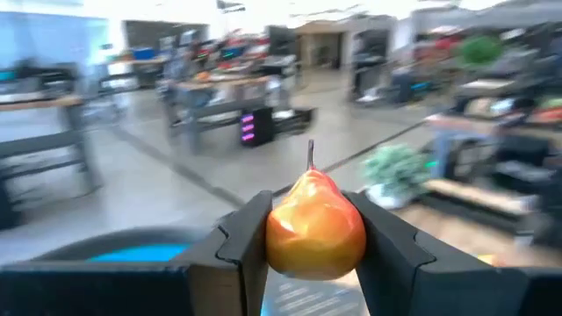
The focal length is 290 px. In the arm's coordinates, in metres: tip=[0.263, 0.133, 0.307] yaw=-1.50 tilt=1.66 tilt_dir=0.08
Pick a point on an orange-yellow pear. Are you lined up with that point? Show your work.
Orange-yellow pear: pixel (313, 230)
Where the gripper would land if it went straight down: (309, 209)
Error right in the image: about -0.002 m
Error up in the image: about -0.029 m
Image right, in the arm's axes = (cos(yaw), sin(yaw)) = (cos(-1.50), sin(-1.50)) = (0.071, -0.997)
Image up, in the arm's axes = (-sin(yaw), cos(yaw)) = (0.997, 0.071)
Move = error right * image right + error up * image up = -0.002 * (0.071, -0.997) + (-0.029) * (0.997, 0.071) = (-0.029, 0.000) m
Target = tip + move = (0.263, 0.133) + (-0.029, 0.000) = (0.234, 0.133) m
Distance to move = sqrt((-0.029)^2 + 0.000^2) = 0.029 m
Lined up (within 0.02 m)? 0.029 >= 0.02, so no
